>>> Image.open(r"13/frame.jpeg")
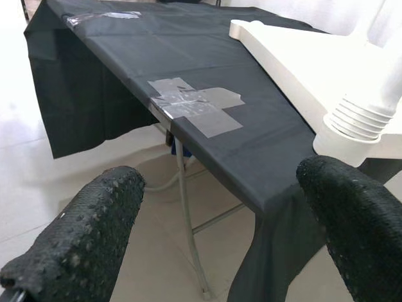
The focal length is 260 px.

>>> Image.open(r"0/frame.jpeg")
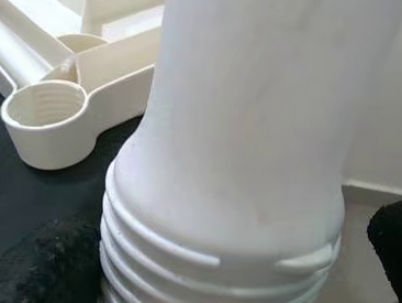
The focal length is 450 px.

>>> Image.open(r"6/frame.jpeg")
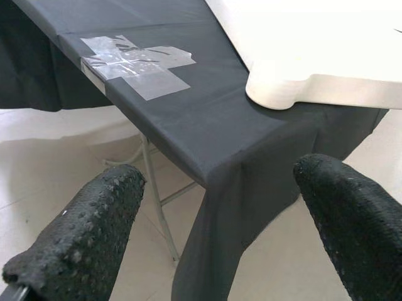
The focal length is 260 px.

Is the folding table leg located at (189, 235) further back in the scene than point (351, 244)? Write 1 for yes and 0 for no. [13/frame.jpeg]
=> 1
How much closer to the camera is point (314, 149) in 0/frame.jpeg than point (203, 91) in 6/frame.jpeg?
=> 19.1 cm.
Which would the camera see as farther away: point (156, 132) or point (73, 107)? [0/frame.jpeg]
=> Point (73, 107).
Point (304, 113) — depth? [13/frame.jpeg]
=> 35.6 cm.
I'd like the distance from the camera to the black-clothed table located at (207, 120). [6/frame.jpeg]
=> 23.2 cm.
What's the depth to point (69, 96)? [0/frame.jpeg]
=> 31.3 cm.
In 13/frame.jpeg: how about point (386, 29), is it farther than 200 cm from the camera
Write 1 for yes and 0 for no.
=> 0
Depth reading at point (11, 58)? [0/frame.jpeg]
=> 36.1 cm.
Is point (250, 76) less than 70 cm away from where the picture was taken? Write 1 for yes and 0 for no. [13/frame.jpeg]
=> 1
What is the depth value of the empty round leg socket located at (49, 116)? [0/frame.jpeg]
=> 31.1 cm.
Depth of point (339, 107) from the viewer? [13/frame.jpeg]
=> 26.7 cm.
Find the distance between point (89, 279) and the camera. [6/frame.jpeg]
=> 6.0 cm.
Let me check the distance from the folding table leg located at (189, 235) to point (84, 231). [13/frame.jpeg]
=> 78.7 cm.
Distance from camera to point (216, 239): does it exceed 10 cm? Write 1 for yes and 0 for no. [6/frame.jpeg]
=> 1
